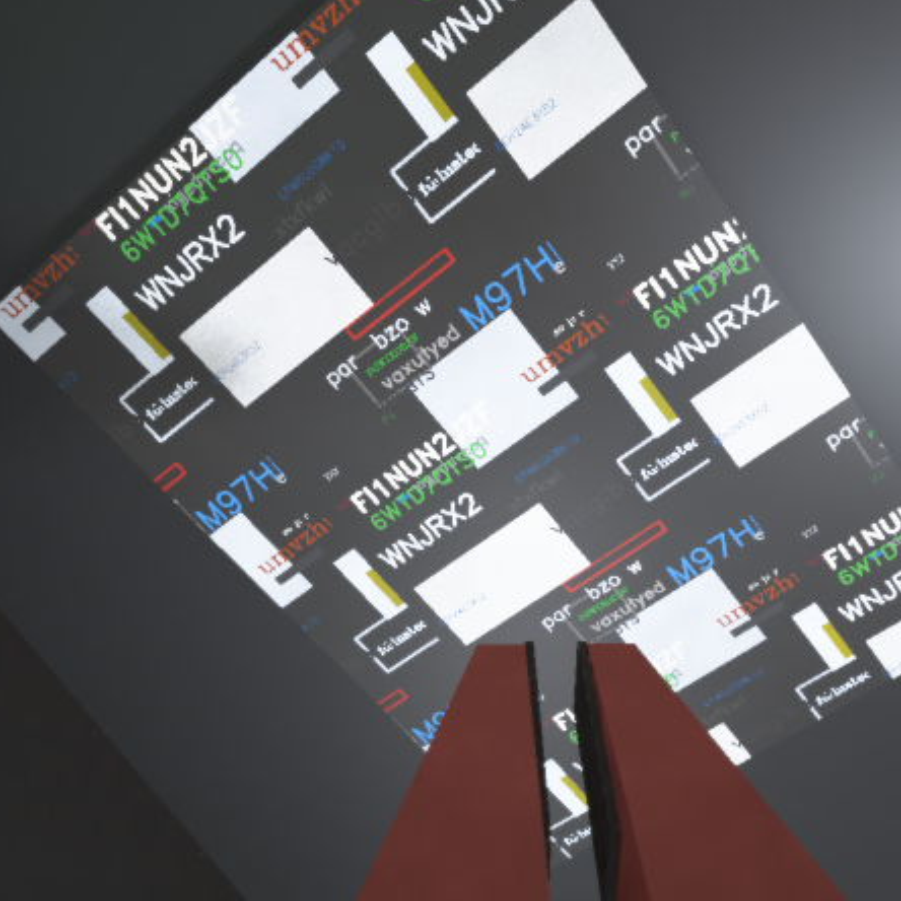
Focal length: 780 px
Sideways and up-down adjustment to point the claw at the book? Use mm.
left: 7 mm / up: 8 mm
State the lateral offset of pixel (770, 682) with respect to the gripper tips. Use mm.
right: 78 mm
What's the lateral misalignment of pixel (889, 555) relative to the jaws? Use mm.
right: 107 mm
